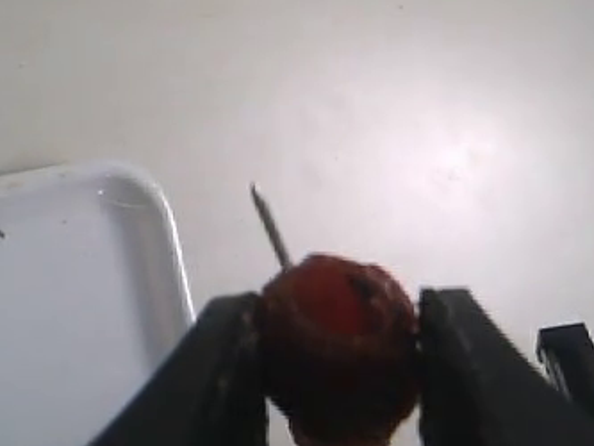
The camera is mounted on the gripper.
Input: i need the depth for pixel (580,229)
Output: 634mm
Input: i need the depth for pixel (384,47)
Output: 488mm
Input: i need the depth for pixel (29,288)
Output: 322mm
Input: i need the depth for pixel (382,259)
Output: 469mm
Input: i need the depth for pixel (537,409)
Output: 86mm
